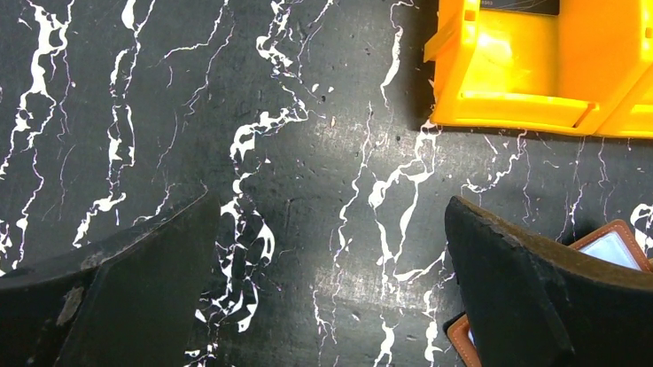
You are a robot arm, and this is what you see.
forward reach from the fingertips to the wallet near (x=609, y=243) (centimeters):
4.8
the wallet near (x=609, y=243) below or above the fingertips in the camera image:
below
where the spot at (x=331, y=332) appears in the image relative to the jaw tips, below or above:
below
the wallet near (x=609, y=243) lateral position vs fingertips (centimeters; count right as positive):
+20.4
